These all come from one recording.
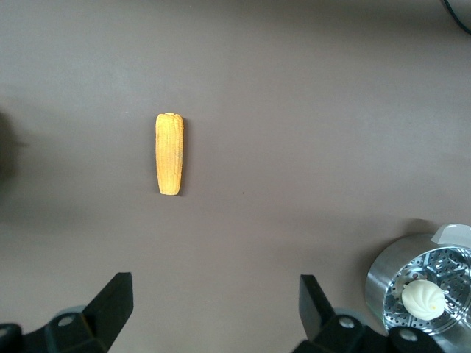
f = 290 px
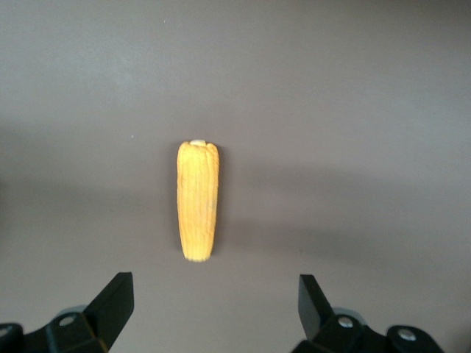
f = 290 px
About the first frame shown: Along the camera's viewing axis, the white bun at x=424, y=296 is 56.9 centimetres out.
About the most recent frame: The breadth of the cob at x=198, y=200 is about 5.0 centimetres.
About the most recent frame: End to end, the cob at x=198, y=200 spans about 15.7 centimetres.
